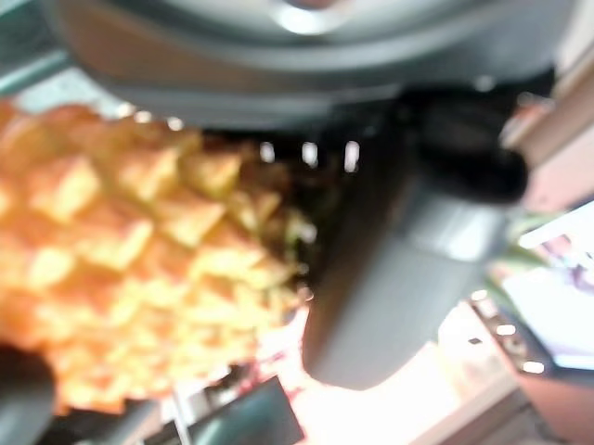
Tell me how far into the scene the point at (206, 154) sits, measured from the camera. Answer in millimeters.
I'd estimate 80 millimeters.
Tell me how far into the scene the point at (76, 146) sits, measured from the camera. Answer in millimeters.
I'd estimate 72 millimeters.
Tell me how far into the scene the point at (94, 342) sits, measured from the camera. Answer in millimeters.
I'd estimate 81 millimeters.
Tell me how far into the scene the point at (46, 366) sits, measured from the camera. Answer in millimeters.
I'd estimate 78 millimeters.
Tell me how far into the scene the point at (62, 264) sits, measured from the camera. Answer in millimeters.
I'd estimate 72 millimeters.
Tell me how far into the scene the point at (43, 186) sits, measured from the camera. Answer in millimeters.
I'd estimate 68 millimeters.
